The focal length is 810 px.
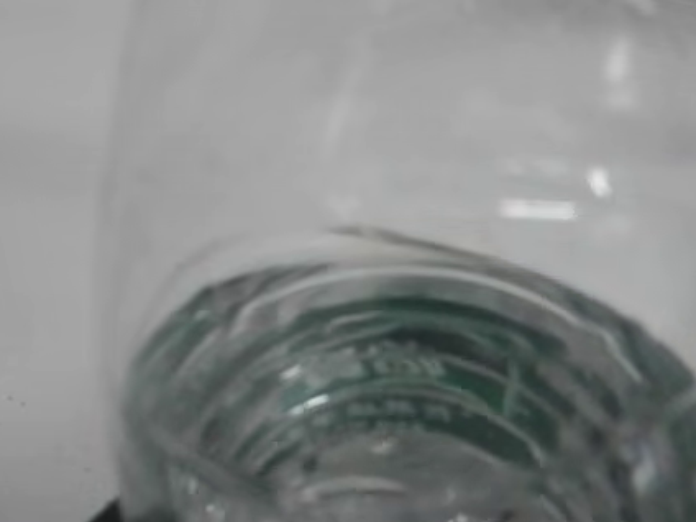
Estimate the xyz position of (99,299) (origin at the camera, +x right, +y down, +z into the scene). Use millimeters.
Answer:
(-78, 12, 257)

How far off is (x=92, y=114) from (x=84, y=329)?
0.162 meters

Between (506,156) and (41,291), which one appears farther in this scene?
(506,156)

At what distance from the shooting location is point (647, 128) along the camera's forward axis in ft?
1.228

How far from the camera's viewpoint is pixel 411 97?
39.6 cm

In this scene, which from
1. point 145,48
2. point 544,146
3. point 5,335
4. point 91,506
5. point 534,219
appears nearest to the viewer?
point 91,506

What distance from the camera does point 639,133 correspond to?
37.1 centimetres

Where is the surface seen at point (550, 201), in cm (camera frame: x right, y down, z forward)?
(8.0, -2.4, 31.6)

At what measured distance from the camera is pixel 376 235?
29.1 cm

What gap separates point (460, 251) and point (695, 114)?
0.600ft

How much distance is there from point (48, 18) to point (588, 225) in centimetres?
35.1

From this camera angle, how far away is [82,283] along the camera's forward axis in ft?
0.856

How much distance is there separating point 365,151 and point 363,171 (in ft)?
0.057

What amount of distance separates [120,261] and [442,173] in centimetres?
13.5

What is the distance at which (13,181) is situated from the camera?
12.49 inches

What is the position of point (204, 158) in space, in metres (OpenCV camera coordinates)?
(-0.060, -0.043, 0.339)

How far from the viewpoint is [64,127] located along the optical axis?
36.0 cm

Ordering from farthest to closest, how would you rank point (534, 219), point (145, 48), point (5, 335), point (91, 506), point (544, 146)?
point (145, 48) → point (544, 146) → point (534, 219) → point (5, 335) → point (91, 506)

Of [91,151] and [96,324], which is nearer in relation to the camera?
[96,324]

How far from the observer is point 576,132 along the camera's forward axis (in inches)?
14.61

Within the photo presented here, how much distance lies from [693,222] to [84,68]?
30.4 cm

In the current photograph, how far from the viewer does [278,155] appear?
0.344 m

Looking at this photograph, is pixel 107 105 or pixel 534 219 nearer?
pixel 534 219
